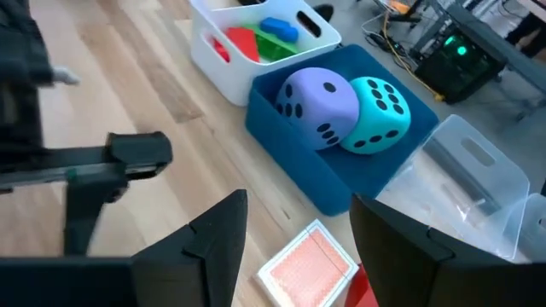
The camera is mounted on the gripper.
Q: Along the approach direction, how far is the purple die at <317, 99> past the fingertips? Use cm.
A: 21.7 centimeters ahead.
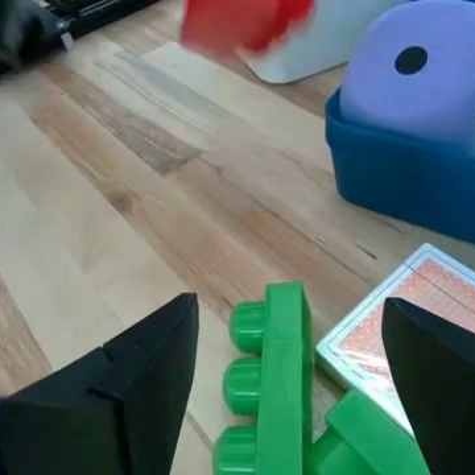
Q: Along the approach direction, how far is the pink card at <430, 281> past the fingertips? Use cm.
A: 10.8 centimeters ahead.
